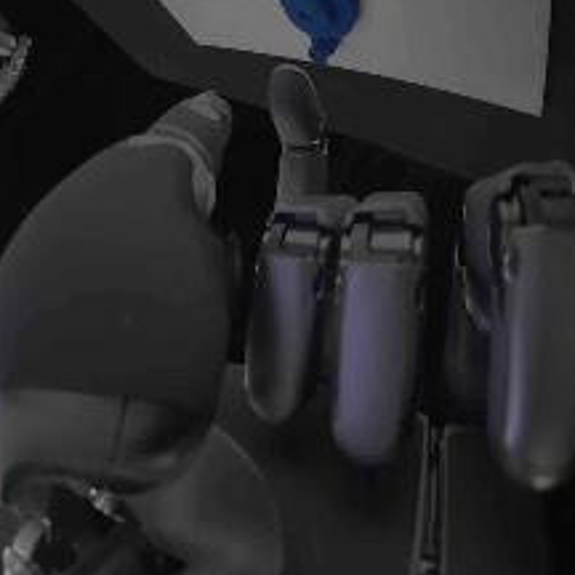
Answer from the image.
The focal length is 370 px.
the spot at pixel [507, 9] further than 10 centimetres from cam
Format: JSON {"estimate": true}
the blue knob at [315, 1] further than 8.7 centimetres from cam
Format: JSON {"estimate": true}
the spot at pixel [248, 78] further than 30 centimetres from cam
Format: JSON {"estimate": true}
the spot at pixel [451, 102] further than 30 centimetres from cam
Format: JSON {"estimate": false}
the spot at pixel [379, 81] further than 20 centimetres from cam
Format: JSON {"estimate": true}
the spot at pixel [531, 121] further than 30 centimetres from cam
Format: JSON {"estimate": false}
